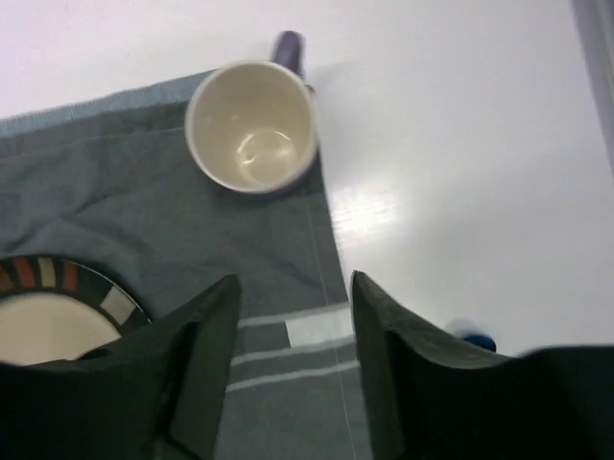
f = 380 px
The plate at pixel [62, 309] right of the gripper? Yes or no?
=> no
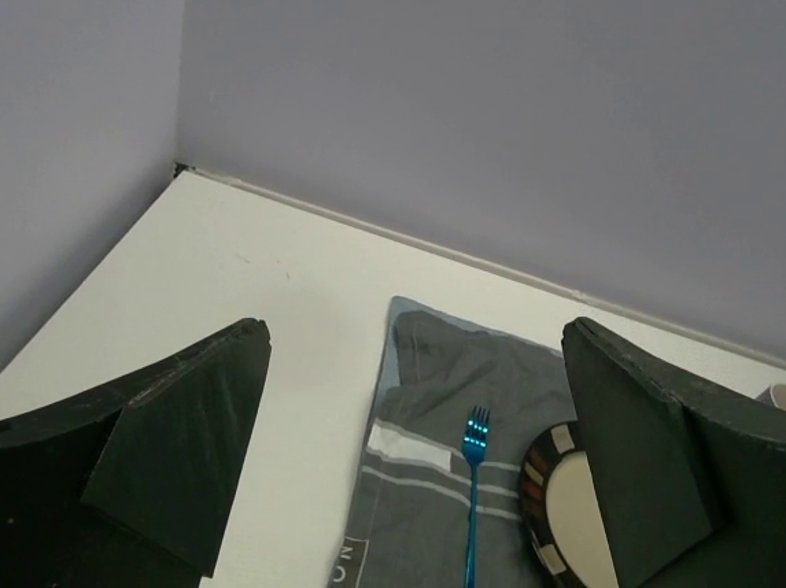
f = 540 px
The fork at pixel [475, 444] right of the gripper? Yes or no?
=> yes
